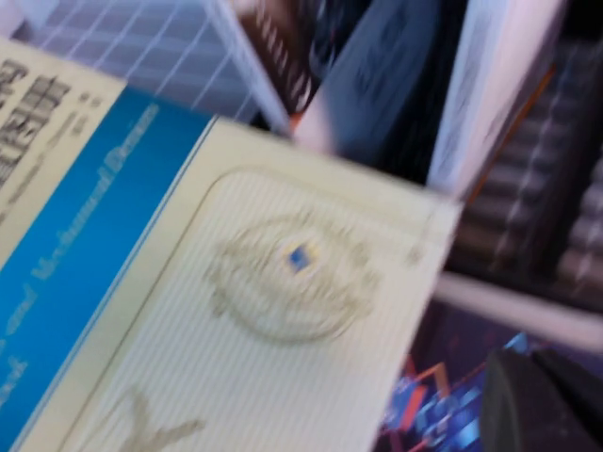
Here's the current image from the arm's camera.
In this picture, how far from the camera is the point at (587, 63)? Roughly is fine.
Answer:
roughly 41 centimeters
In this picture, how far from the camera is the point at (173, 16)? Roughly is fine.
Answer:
roughly 58 centimeters
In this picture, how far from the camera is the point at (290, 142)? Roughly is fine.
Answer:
roughly 30 centimeters
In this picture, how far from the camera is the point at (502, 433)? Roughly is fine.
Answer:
roughly 10 centimeters
